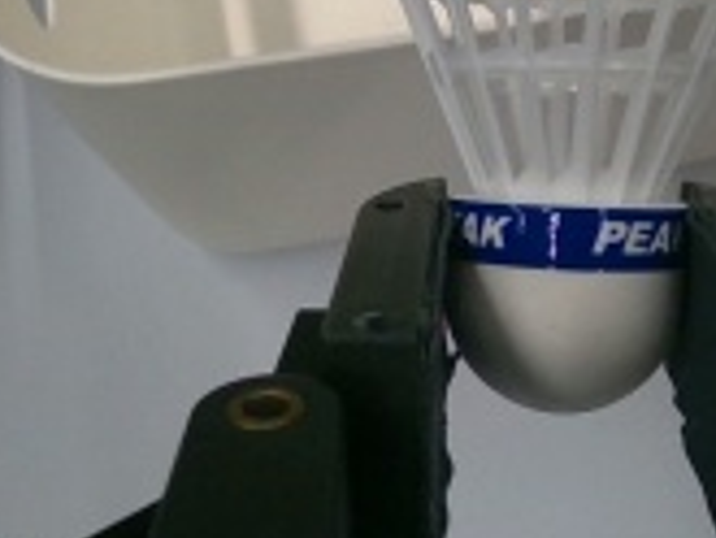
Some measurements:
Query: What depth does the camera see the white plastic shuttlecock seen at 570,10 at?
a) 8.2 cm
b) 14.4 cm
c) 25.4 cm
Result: a
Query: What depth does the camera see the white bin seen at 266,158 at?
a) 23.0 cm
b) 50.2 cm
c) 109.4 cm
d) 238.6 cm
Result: a
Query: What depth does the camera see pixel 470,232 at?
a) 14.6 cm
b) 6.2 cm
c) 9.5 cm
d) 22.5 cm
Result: c
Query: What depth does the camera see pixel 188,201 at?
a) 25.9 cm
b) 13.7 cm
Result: a
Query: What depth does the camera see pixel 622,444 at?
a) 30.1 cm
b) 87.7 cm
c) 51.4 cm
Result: a
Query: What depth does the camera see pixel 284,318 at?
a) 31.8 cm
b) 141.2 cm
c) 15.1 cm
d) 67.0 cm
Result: a
